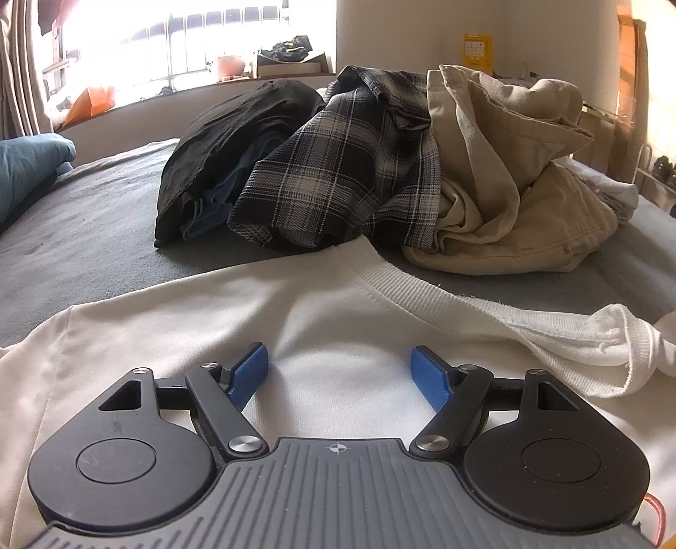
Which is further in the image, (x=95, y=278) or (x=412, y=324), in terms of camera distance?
(x=95, y=278)

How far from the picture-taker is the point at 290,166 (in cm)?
20.0

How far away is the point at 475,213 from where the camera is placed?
0.21 m

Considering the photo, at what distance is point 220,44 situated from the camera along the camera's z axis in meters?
1.53

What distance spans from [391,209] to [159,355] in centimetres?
17.2

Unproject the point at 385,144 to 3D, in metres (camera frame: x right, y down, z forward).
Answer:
(0.038, -0.107, 0.239)

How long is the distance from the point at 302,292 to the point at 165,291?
0.299ft

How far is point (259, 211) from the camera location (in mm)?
199

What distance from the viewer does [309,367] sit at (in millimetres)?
147

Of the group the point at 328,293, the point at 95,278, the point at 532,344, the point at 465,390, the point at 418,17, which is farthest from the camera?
the point at 418,17

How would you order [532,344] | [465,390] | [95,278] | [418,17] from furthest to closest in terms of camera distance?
[418,17], [95,278], [532,344], [465,390]

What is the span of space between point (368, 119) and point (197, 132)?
0.528 ft

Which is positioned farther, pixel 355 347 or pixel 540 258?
pixel 540 258

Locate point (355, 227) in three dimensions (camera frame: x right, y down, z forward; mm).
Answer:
(11, -33, 212)

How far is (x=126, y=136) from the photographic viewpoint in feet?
3.57

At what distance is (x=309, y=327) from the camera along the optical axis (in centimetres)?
16.6

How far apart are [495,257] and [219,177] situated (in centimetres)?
21.1

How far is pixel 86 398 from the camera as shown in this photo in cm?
12.0

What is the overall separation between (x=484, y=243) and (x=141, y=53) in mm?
2260

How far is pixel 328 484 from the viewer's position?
0.169 feet

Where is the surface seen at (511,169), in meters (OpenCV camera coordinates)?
(0.137, -0.085, 0.216)

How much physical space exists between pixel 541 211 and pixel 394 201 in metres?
0.12
